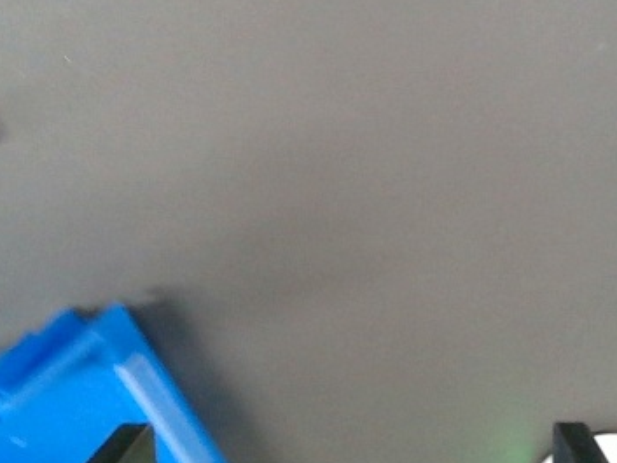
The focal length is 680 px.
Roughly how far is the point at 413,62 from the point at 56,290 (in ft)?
1.348

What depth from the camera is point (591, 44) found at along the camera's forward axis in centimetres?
55.2

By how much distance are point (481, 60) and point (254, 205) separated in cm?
24.5

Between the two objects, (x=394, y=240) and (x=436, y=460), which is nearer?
(x=394, y=240)

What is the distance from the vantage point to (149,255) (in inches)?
26.44

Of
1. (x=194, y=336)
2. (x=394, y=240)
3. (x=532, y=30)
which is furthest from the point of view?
(x=194, y=336)

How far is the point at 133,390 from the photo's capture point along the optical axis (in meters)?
0.649

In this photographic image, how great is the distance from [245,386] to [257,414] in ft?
0.129

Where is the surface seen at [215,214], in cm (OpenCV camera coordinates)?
(-8.5, -1.7, 64.7)

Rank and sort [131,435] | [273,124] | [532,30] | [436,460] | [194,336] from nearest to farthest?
[131,435] → [532,30] → [273,124] → [194,336] → [436,460]

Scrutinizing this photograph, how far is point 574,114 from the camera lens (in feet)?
1.902

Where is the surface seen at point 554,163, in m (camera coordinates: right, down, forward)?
(0.227, -0.063, 0.601)

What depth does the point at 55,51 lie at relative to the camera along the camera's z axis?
1.937 ft

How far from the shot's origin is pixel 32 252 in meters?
0.678

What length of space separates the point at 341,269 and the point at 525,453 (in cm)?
31.6

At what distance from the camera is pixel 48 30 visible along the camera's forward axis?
0.583 metres

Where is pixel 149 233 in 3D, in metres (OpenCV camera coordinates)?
(-0.148, 0.001, 0.661)

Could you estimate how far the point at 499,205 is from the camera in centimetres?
62.4

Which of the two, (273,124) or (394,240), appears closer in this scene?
(273,124)

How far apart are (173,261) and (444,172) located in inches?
10.75

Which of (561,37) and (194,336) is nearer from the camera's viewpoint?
(561,37)

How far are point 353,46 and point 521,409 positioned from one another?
1.425 feet

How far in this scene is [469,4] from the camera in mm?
546
